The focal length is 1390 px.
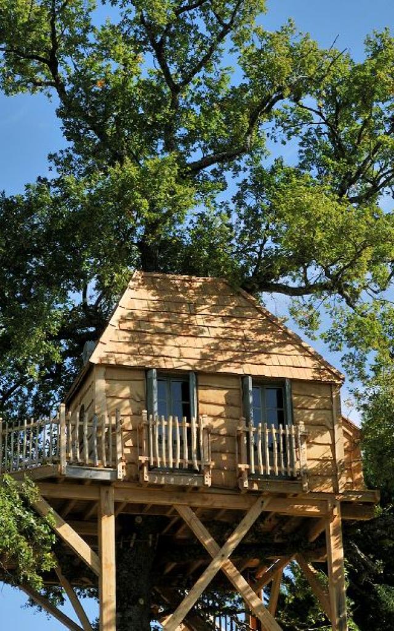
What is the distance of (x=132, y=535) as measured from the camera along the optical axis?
28.7 meters

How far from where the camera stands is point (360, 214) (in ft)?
99.6

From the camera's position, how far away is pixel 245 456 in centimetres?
2719

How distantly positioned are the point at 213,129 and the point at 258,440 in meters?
8.94

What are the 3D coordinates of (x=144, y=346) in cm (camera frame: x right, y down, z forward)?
(-105, 61, 2778)

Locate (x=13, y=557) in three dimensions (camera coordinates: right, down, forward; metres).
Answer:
(-3.37, 4.43, 25.56)

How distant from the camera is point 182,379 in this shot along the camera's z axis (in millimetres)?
27891

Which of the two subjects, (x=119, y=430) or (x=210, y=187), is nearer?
(x=119, y=430)

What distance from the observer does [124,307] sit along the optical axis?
28469mm

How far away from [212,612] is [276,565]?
1.79m

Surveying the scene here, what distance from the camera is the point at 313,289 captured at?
101 ft

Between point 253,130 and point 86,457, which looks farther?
point 253,130

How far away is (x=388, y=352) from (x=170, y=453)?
6007mm

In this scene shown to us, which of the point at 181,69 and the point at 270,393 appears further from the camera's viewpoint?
the point at 181,69

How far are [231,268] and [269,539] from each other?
19.1 ft

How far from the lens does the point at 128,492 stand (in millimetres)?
26500

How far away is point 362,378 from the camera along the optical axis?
29719 mm

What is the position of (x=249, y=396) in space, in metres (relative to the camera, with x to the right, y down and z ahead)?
(1.06, 1.63, 27.98)

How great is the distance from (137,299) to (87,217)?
272 centimetres

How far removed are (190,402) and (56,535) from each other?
370 centimetres

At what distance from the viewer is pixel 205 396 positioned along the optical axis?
91.1ft
